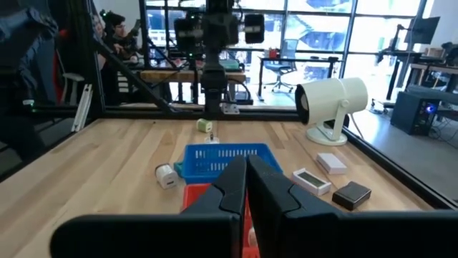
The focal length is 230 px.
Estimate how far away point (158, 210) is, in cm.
35.4
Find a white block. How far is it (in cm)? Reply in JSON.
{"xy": [333, 165], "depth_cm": 46.2}
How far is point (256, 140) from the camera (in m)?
0.60
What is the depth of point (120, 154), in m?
0.51
